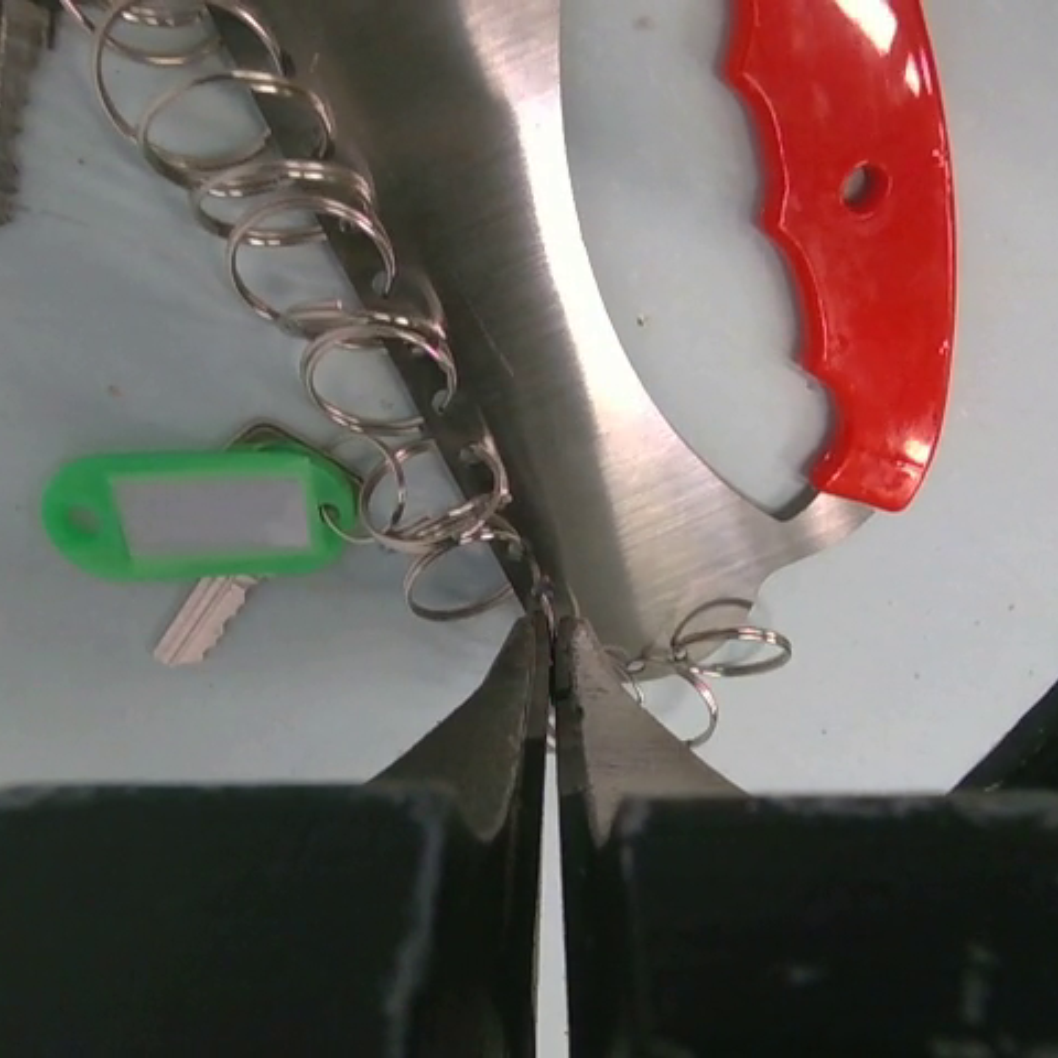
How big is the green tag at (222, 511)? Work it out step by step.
Real size ≈ 5.0 cm
Edge pixels: (42, 517), (355, 508)
Apparent size = √((355 - 42)² + (517 - 508)²) = 313 px
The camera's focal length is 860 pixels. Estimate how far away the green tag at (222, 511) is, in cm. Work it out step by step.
Depth = focal length × real size / apparent size = 860 × 5.0 / 313 = 13.7 cm
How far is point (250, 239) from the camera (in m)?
0.123
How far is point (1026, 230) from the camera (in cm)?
14.1
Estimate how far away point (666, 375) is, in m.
0.144
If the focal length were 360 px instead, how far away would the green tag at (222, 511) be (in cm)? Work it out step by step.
Depth = focal length × real size / apparent size = 360 × 5.0 / 313 = 5.8 cm
